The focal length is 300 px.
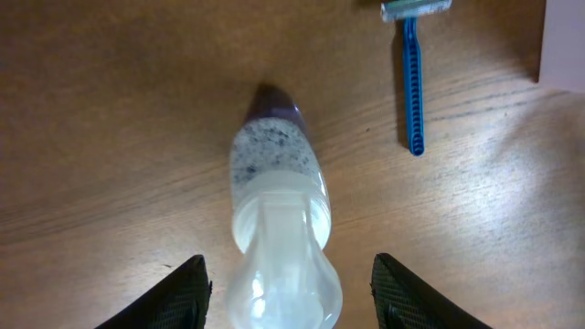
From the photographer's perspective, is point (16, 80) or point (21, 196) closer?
point (16, 80)

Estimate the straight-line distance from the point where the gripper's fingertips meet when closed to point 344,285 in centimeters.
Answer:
22.7

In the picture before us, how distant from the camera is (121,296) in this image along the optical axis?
29.4cm

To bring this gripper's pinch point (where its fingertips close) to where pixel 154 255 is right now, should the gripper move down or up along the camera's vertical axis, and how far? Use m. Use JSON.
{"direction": "down", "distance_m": 0.051}

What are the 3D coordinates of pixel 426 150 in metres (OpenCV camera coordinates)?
(0.110, -0.012, 0.245)

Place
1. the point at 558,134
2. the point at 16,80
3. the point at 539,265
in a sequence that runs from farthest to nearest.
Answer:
the point at 539,265 > the point at 558,134 > the point at 16,80

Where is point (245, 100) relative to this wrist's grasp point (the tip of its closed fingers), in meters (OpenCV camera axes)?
(-0.035, -0.082, 0.129)

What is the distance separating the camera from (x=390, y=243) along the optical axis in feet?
0.919

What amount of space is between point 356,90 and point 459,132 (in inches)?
3.72

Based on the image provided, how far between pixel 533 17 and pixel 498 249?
8.10 inches

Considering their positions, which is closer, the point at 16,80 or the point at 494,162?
the point at 16,80

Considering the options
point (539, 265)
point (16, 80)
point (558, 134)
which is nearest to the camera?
point (16, 80)

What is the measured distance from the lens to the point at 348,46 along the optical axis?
0.697 ft

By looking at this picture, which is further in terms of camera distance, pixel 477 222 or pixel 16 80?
pixel 477 222

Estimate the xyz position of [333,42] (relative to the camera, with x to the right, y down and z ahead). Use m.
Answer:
(0.028, -0.087, 0.211)

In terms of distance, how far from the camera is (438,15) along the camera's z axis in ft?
0.679

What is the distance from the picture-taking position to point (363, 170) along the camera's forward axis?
250mm

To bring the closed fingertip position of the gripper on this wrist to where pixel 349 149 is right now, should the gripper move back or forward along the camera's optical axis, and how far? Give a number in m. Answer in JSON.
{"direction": "forward", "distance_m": 0.147}

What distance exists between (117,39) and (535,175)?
353 millimetres

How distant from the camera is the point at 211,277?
0.288m

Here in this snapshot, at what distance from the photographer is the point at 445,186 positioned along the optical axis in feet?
0.849

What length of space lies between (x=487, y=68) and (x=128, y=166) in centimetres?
29.2

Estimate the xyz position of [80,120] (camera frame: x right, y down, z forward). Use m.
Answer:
(-0.163, -0.034, 0.226)

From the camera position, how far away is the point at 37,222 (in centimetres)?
25.8

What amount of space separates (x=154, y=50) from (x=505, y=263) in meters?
0.370

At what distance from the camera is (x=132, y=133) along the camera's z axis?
23.1 centimetres

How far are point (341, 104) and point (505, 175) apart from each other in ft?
0.528
